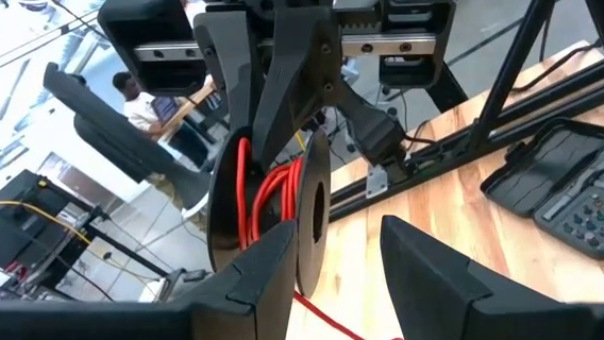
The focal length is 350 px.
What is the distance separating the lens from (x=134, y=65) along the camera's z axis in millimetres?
206

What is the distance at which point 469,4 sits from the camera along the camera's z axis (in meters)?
2.811

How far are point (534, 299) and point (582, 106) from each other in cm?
58.0

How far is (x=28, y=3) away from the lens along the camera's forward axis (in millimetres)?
3730

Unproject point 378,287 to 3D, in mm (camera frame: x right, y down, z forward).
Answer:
(123, 189, 549)

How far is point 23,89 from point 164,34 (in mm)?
5213

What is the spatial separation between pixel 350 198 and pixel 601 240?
45.3cm

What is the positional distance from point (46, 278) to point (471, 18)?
362.1 centimetres

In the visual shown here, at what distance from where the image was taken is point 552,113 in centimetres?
51.0

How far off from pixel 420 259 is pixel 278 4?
151mm

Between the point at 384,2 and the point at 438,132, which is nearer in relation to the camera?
the point at 384,2

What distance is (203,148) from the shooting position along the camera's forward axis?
377.2 cm

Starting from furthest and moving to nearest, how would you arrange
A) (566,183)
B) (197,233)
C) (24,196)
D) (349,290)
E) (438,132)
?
1. (197,233)
2. (24,196)
3. (438,132)
4. (349,290)
5. (566,183)

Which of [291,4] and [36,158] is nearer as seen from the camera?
[291,4]

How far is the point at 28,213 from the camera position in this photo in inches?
91.22

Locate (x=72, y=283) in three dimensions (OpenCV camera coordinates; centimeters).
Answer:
(-184.9, 91.5, 280.5)

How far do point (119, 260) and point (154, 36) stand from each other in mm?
3187

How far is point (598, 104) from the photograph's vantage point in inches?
18.95

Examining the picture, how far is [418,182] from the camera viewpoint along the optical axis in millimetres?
641

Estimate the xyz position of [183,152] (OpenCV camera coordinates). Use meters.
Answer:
(-1.239, -0.183, 3.643)

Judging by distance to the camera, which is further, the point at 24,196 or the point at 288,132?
the point at 24,196

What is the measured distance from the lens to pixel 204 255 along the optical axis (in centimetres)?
306.4

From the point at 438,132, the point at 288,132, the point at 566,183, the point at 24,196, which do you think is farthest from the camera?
the point at 24,196
